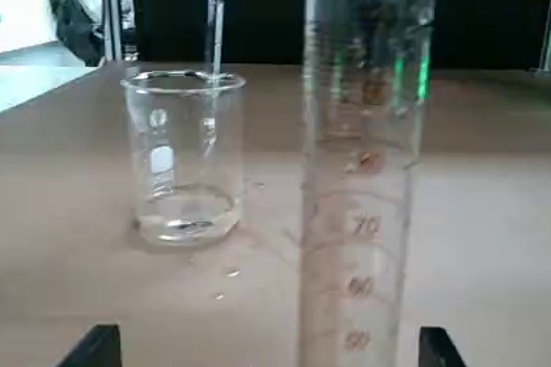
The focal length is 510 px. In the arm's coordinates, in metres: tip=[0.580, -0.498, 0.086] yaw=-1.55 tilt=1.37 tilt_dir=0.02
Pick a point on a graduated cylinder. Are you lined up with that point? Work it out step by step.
Graduated cylinder: pixel (369, 176)
Where the gripper would land, going straight down: below the image
Gap right in the image ≈ 0.026 m
Gap up in the image ≈ -0.012 m, ignoring height (the point only appears above the landing spot because of the viewpoint)
Image right, in the arm's axes = (cos(yaw), sin(yaw)) = (cos(-1.55), sin(-1.55)) = (0.021, -1.000)
Image up, in the arm's axes = (-sin(yaw), cos(yaw)) = (1.000, 0.021)
Move = gap right × image right + gap up × image up = 0.026 × (0.021, -1.000) + (-0.012) × (1.000, 0.021) = (-0.011, -0.026) m
New position = tip + move = (0.580, -0.498) + (-0.011, -0.026) = (0.569, -0.524) m
Distance to move = √((-0.011)² + (-0.026)²) = 0.028 m
Lined up (within 0.02 m)? 0.028 ≥ 0.02, so no
